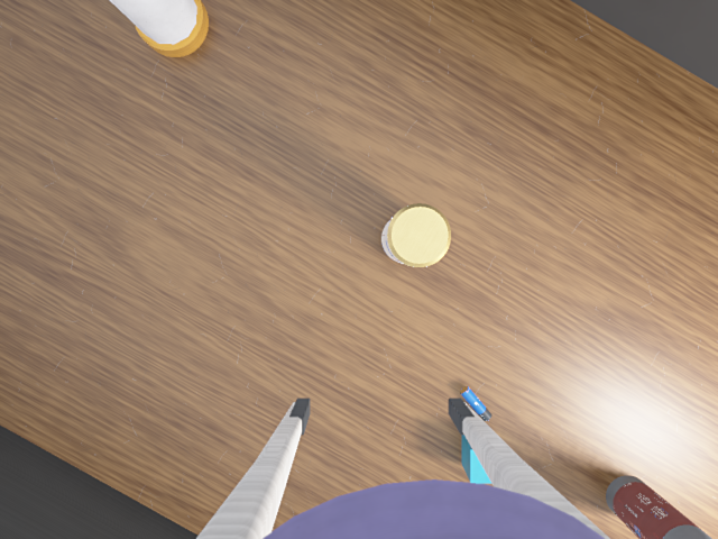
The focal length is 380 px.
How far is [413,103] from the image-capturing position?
50.0cm

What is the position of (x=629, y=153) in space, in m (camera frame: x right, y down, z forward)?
(0.359, -0.154, 0.501)

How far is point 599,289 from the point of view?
51.0 centimetres

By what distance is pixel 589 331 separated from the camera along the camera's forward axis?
51.3 cm

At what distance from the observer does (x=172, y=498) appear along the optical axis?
0.529 meters

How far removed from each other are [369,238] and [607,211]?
0.320 m

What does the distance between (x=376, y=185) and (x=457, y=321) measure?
0.700 ft

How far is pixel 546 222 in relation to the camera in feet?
1.662

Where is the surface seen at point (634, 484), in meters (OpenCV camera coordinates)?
(0.366, 0.286, 0.503)

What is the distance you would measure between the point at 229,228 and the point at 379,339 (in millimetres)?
253

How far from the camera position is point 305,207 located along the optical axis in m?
0.508

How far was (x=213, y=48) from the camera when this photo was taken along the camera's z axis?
49.8 centimetres

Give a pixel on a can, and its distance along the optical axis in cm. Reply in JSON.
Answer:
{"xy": [416, 236], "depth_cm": 38.7}

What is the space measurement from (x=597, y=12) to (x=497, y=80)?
15.0 centimetres

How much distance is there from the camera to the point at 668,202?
1.654 feet

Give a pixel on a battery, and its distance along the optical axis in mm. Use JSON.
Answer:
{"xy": [476, 403], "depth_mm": 505}
